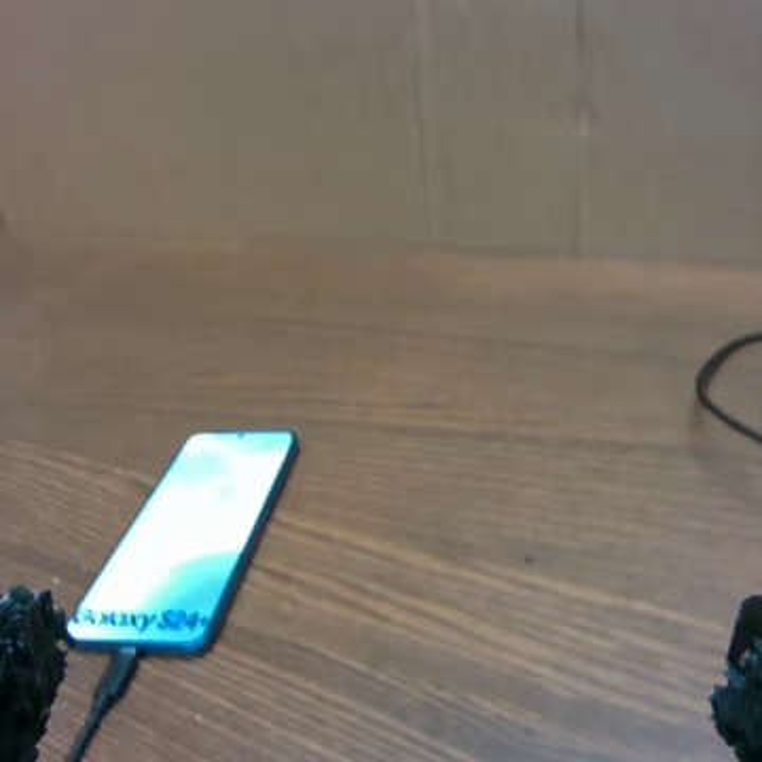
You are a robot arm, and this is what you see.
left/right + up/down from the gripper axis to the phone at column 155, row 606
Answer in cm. 11.7 to the left / 16.3 down
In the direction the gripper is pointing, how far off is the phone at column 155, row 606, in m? 0.179
